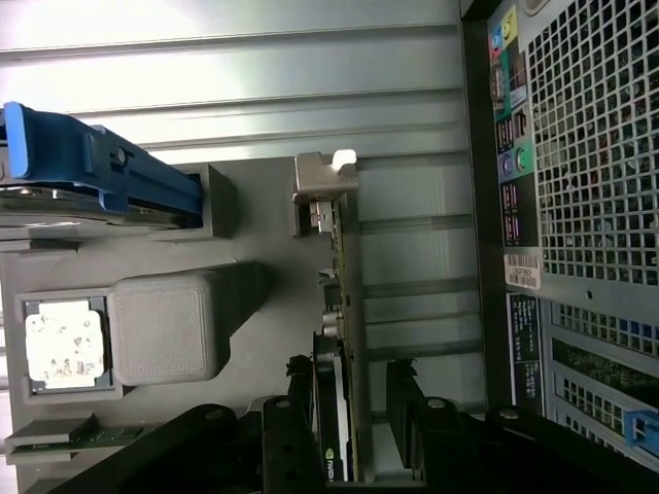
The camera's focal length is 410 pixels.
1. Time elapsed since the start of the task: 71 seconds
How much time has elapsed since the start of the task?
The time elapsed since the start of the task is 71 seconds.
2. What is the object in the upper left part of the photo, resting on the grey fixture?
It is a blue plastic holder that appears to carry a flat metallic part.
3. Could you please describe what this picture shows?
The picture shows a black gripper positioned around an upright circuit card on a grey fixture that also holds other computer parts, with a perforated metal panel and ports to the right.
4. What's the distance to the spot at <381, 420> from the camera position (mm)? Reply in plain English.
Depth: 254 millimeters.
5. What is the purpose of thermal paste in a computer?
Thermal paste improves the transfer of heat from a processor to its cooler.
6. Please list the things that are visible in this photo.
The photo shows a black gripper, a circuit card with a metal end bracket, a blue plastic holder, a grey block, a square metal-topped chip, a grey fixture and a panel with ports and a metal grille.
7. distance camera the bracket @ <324, 176>
(in mm) Reply in plain English.
Estimated at 125 millimeters.
8. Please tell me the depth of the spot at <200, 15> as seen from the camera. (in mm) Reply in plain English.
Maybe 247 millimeters.
